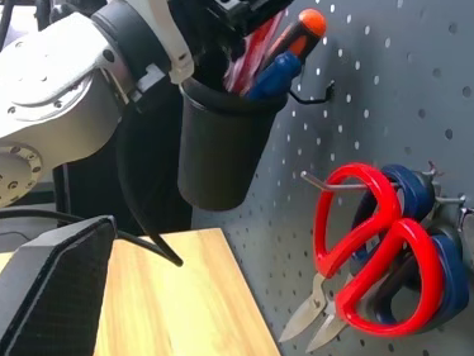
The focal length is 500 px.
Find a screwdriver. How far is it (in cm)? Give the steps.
Location: (302, 36)
Edge pixels: (281, 34), (308, 52)
Size in pixels = sqrt((308 - 281)^2 + (52 - 34)^2) = 32 px
Actual size ≈ 2.3 cm
Depth = focal length * actual size / size in pixels = 500 * 2.3 / 32 = 35.9 cm
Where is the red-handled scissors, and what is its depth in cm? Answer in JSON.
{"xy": [399, 231], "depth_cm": 22.4}
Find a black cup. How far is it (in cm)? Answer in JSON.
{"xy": [226, 127], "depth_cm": 34.7}
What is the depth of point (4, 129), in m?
0.235
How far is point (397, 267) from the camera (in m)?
0.242
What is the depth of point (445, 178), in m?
0.256
